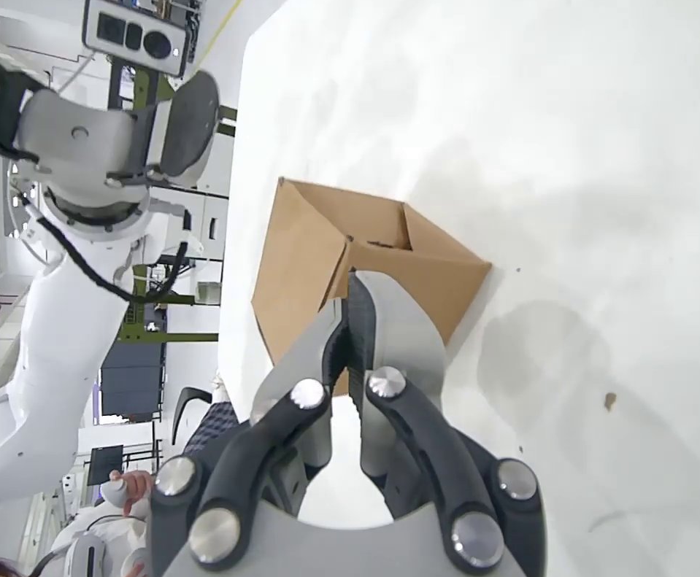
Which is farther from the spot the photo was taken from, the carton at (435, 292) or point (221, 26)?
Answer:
Point (221, 26)
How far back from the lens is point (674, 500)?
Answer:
Roughly 3.7 in
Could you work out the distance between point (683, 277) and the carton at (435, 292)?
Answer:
Roughly 3.4 in
